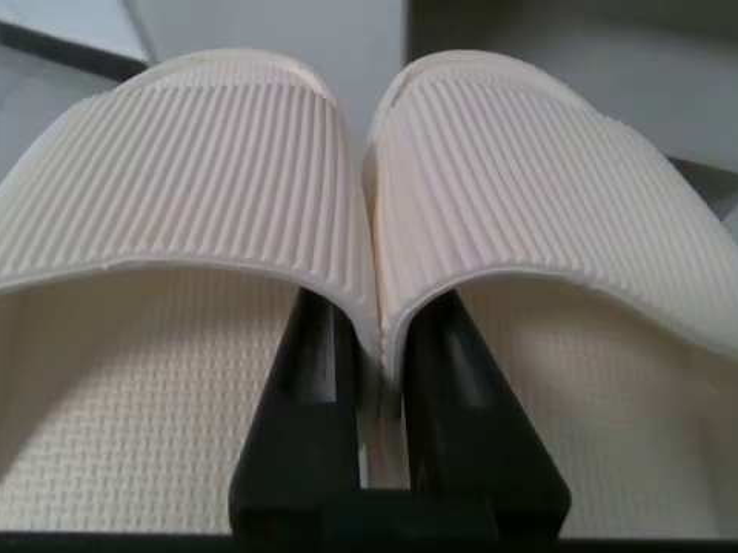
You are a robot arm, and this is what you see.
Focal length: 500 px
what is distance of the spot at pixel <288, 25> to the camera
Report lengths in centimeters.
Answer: Around 41.1 centimeters.
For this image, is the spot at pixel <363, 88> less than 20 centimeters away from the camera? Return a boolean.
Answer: False
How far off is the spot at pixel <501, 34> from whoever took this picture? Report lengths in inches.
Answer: Around 20.1 inches.
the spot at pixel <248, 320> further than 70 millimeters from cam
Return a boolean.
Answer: True
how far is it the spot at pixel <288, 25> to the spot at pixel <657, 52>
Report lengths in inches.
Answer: Around 13.3 inches.
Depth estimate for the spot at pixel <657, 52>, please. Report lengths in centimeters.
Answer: Around 47.9 centimeters.
